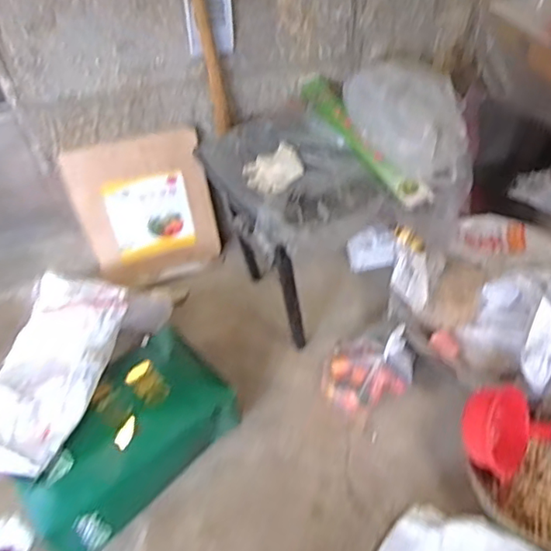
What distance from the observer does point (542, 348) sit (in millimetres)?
1212

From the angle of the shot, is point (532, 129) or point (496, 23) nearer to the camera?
point (496, 23)

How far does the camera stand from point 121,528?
1.36 m

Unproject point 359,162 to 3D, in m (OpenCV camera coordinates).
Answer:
(0.202, -0.272, 1.265)

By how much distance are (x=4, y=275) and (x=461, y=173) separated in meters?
1.33

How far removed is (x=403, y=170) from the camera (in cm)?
121.3

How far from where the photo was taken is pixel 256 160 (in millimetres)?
1308

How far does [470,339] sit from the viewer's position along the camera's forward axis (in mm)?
1417

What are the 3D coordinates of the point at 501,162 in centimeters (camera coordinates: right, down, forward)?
(86.2, -42.9, 195.1)

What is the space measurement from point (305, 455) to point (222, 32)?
1027mm

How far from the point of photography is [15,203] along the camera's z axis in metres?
1.82

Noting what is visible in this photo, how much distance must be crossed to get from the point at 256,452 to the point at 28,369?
1.886 ft

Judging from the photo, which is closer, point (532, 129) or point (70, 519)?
point (70, 519)

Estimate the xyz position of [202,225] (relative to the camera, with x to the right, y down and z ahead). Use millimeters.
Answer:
(-199, -165, 1669)

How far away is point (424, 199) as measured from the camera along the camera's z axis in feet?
3.92

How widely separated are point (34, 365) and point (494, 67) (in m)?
1.39

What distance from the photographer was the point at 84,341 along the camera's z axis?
1419mm

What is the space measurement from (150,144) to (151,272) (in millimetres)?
427

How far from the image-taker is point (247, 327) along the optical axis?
67.09 inches

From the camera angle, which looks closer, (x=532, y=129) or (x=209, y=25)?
(x=209, y=25)

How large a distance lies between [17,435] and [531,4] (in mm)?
1544
